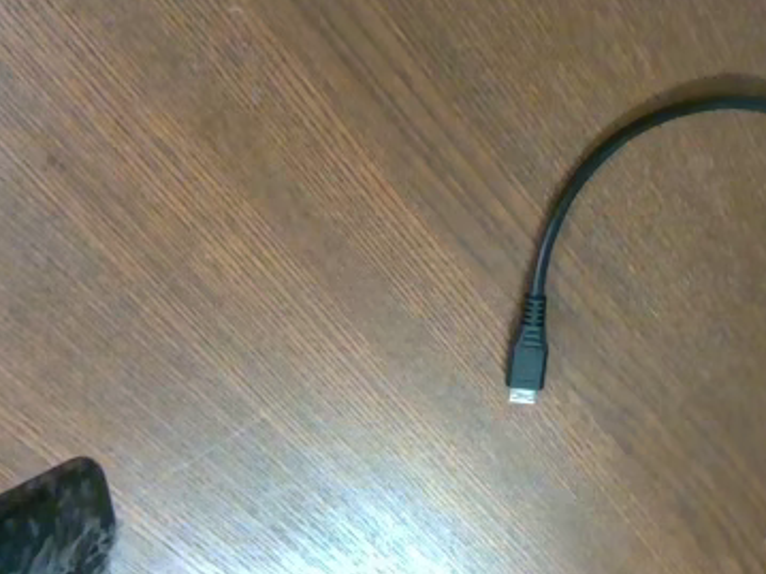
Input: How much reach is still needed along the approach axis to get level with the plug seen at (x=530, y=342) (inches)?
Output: 6.5
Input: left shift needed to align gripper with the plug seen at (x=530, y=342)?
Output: No.
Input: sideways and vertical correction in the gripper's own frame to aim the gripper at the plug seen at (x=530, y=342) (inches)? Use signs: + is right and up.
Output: (1.1, -3.1)
